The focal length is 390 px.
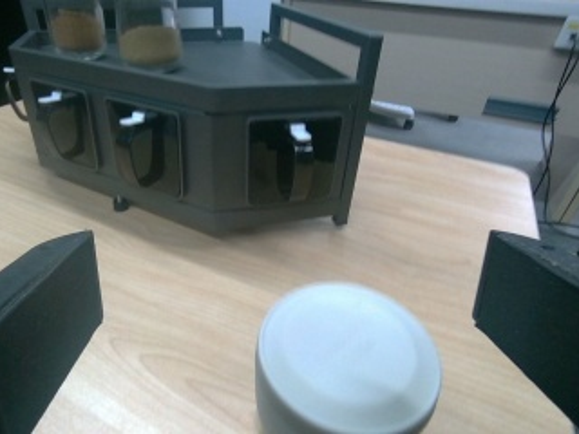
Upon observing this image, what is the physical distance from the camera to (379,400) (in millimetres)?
122

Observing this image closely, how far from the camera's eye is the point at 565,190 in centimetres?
161.2

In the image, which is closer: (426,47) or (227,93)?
(227,93)

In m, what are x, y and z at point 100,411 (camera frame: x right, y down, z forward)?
(-0.125, 0.128, 0.247)

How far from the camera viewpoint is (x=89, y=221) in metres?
0.412

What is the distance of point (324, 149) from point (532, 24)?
1370 mm

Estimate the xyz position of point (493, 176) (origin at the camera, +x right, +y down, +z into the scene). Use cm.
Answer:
(28.1, -5.7, 57.4)

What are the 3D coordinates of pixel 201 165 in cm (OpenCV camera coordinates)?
(-8.1, -4.7, 35.7)

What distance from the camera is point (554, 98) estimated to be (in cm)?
145.4

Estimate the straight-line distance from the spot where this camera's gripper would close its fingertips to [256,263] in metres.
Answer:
0.273

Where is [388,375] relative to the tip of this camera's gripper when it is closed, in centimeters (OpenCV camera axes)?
(3.3, 4.4, 1.6)

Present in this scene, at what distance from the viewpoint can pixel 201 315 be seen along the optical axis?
1.057ft

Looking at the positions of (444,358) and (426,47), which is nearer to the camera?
(444,358)

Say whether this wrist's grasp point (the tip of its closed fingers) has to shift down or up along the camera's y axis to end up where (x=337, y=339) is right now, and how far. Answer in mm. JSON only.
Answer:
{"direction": "down", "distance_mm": 36}

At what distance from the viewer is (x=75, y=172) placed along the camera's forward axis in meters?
0.447

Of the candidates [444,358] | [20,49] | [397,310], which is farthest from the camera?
[20,49]

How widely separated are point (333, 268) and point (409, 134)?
207.6cm

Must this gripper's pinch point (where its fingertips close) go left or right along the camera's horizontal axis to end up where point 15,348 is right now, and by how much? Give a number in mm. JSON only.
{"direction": "left", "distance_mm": 43}

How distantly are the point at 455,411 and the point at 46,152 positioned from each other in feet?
1.624

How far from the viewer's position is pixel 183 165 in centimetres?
36.8

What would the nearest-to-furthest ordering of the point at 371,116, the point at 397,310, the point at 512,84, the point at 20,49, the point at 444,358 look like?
1. the point at 397,310
2. the point at 444,358
3. the point at 20,49
4. the point at 512,84
5. the point at 371,116

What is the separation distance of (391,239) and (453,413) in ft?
0.623

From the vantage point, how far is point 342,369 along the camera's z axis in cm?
12.9

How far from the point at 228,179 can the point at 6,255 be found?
22.8cm

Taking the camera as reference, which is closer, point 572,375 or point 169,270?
point 572,375

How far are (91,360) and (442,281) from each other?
0.312m

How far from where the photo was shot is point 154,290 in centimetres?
33.9
